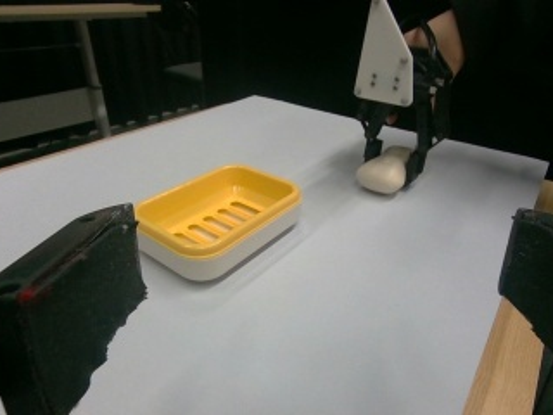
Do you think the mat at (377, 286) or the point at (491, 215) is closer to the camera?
mat at (377, 286)
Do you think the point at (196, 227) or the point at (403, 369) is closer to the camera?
point at (403, 369)
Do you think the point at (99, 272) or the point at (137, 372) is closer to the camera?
point at (99, 272)
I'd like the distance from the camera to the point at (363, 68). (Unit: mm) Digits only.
332
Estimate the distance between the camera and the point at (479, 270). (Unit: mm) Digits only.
298
